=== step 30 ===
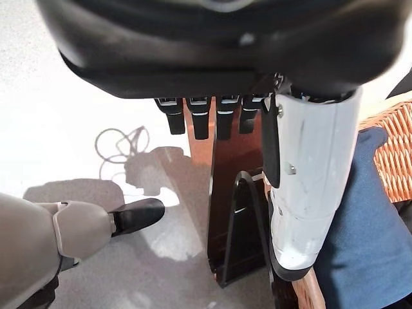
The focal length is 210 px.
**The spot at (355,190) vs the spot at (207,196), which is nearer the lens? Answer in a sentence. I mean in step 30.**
Of the spot at (355,190) and the spot at (207,196), the shallower in depth is the spot at (355,190).

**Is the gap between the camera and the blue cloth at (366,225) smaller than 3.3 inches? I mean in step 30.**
No.

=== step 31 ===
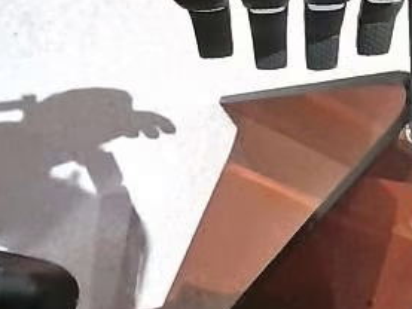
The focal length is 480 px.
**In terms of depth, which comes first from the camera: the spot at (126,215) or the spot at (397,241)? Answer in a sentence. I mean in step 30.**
Looking at the spot at (126,215) and the spot at (397,241), the camera sits closer to the spot at (397,241).

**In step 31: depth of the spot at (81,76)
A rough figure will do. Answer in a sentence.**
The z-distance from the camera to the spot at (81,76) is 21 inches.

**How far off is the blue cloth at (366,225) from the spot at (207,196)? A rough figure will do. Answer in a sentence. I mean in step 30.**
The distance separating the spot at (207,196) and the blue cloth at (366,225) is roughly 15 inches.

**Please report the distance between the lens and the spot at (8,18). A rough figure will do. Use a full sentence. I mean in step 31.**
The distance between the camera and the spot at (8,18) comes out to 20 inches.

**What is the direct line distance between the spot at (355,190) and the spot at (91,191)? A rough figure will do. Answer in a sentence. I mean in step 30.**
The direct distance between the spot at (355,190) and the spot at (91,191) works out to 18 inches.

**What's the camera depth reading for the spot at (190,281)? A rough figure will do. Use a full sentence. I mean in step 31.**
The distance between the camera and the spot at (190,281) comes out to 22 inches.

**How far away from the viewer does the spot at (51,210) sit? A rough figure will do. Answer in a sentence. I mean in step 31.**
Along the camera's viewing axis, the spot at (51,210) is 20 inches out.

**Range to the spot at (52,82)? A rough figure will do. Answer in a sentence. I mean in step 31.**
The spot at (52,82) appears at a camera distance of 20 inches.

